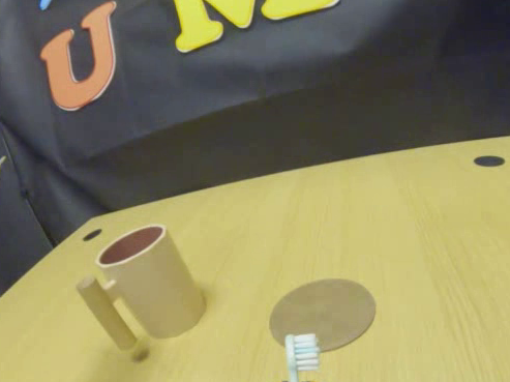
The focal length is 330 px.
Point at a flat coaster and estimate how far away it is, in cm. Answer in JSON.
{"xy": [323, 314], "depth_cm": 28.5}
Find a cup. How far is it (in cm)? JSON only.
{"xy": [151, 280], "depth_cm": 26.7}
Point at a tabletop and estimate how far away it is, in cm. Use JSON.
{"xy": [465, 271], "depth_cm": 28.2}
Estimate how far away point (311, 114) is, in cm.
60.2
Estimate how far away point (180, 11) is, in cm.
53.3
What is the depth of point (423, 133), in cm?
58.6
